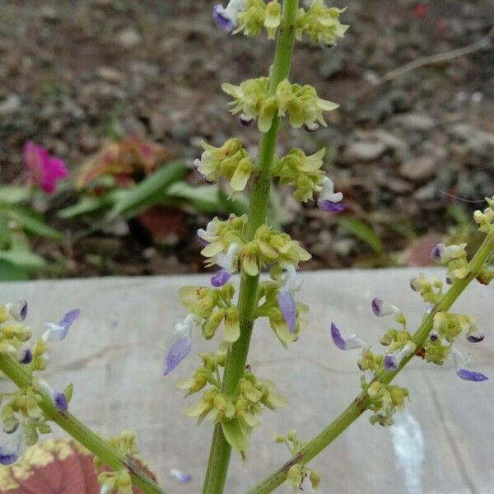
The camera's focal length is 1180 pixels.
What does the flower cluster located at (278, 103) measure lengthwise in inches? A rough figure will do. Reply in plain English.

In real life, the flower cluster located at (278, 103) is about 1 inch long.

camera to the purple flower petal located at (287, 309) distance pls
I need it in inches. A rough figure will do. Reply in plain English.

The distance between the lens and the purple flower petal located at (287, 309) is 9 inches.

